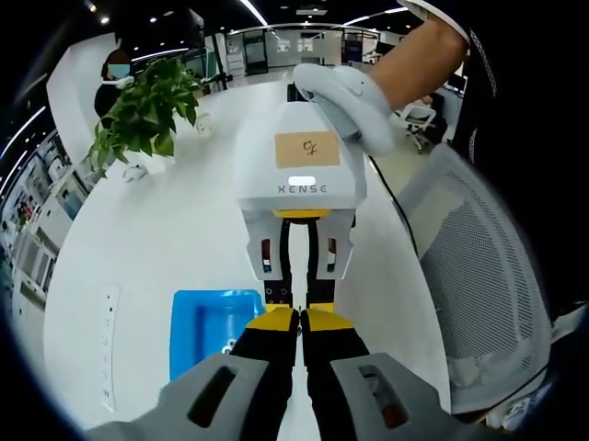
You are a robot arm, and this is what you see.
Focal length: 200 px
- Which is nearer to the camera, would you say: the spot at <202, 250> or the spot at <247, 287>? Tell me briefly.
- The spot at <247, 287>, I think.
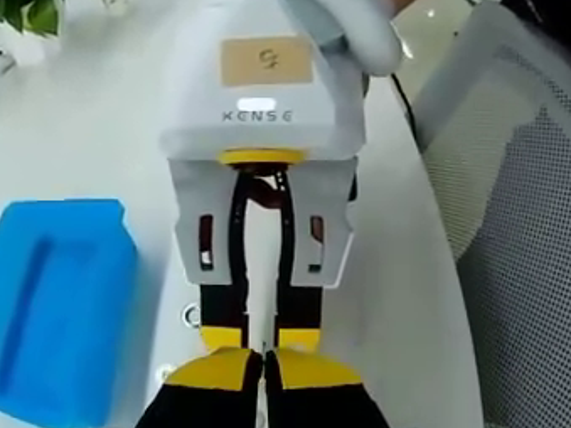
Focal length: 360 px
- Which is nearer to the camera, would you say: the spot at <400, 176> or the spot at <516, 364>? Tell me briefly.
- The spot at <516, 364>, I think.
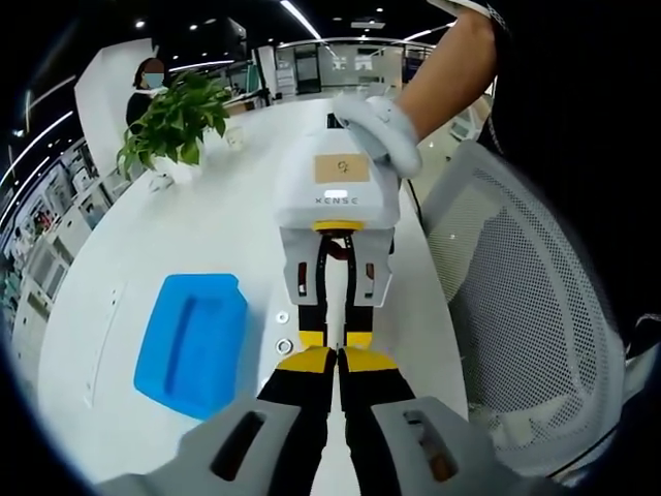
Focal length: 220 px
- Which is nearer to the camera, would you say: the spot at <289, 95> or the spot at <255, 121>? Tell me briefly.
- The spot at <255, 121>, I think.
